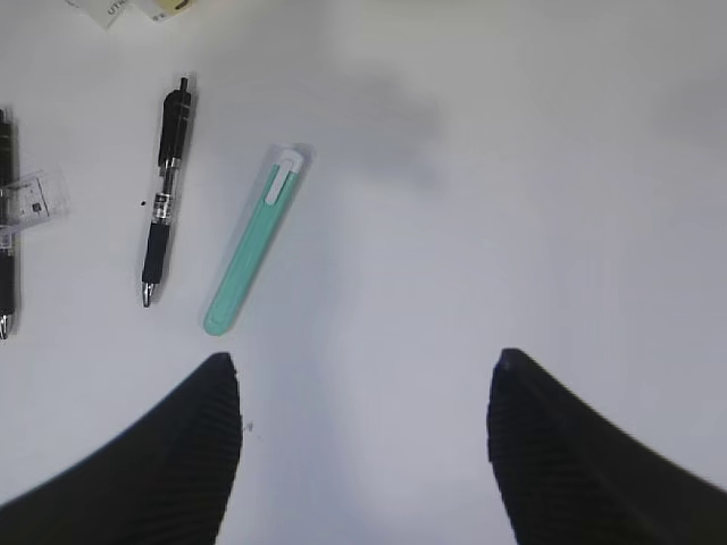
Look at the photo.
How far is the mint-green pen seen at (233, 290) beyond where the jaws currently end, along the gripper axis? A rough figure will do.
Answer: 21cm
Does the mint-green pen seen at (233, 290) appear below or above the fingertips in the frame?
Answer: above
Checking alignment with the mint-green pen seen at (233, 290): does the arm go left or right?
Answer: left
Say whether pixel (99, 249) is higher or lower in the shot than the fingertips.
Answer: higher
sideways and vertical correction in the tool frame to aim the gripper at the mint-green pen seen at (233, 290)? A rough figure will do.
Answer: 8cm to the left, 9cm down
